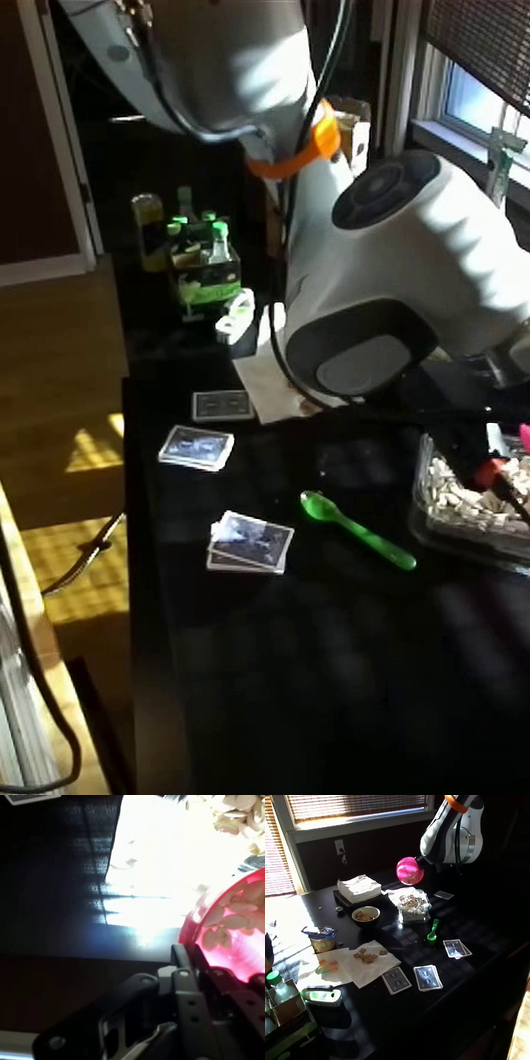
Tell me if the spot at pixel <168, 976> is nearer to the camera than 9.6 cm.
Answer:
no
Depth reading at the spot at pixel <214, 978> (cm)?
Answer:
12.2 cm
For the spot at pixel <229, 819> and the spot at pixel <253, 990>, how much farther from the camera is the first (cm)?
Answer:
11.2 cm
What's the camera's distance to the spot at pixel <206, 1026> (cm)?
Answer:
8.5 cm
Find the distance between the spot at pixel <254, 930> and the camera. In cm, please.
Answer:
20.0 cm
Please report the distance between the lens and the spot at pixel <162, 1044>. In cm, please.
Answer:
8.6 cm
